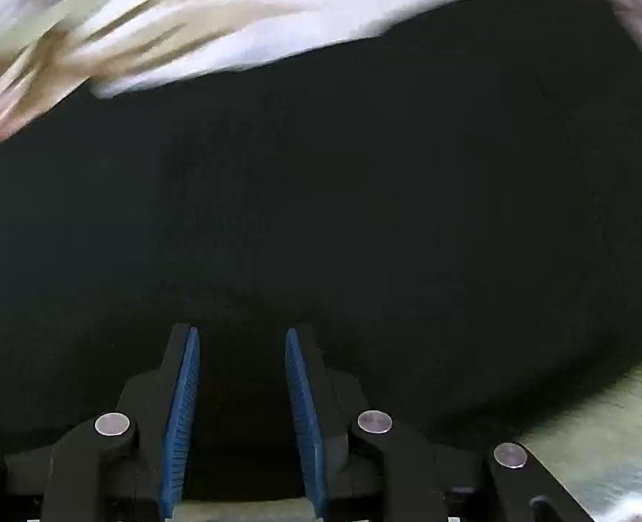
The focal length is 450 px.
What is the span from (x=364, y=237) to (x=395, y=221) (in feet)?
0.038

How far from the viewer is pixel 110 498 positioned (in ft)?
0.200

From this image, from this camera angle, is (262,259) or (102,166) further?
(102,166)

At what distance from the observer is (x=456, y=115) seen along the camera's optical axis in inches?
6.36

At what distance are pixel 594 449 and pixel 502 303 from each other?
0.055 m

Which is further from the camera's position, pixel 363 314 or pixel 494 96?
pixel 494 96

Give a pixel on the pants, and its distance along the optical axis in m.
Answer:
[352,210], 0.155 m

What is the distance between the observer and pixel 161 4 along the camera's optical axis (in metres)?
0.291

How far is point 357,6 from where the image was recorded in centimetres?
24.8

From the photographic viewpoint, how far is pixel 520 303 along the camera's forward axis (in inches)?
5.01

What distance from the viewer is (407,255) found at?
0.143 metres

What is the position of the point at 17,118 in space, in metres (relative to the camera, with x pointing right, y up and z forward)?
(-0.237, 0.112, 0.285)

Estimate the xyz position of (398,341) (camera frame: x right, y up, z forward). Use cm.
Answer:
(2.3, -2.4, 13.3)

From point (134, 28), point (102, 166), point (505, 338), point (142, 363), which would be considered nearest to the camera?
point (505, 338)

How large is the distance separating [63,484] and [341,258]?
0.109 meters

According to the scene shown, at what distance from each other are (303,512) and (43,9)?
57.3 cm

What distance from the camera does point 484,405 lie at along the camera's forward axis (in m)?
0.120

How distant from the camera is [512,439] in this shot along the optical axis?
0.115 meters
